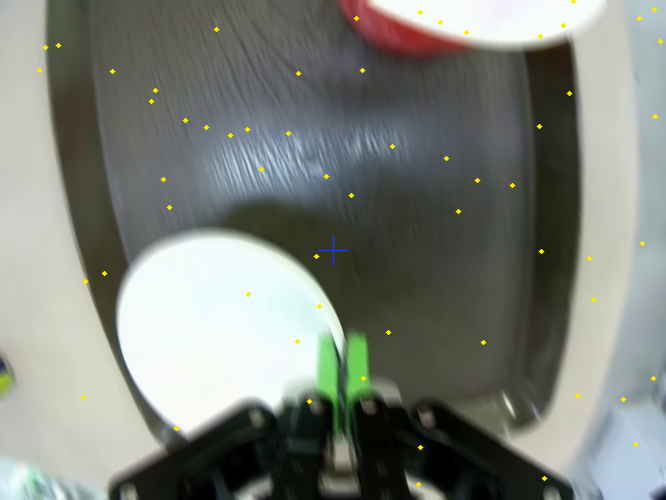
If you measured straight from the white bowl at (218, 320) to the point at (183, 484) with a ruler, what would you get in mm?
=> 87
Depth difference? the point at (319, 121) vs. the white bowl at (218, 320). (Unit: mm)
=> 29
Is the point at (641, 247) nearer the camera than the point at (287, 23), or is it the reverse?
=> point at (287, 23)
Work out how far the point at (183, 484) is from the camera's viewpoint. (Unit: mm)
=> 72
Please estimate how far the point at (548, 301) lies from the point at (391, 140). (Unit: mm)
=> 135
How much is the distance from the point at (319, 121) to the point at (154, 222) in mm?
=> 112
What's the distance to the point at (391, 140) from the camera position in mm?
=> 185
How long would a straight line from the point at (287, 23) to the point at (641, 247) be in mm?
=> 1559
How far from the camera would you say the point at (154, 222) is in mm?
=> 204
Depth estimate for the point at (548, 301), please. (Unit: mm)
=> 203
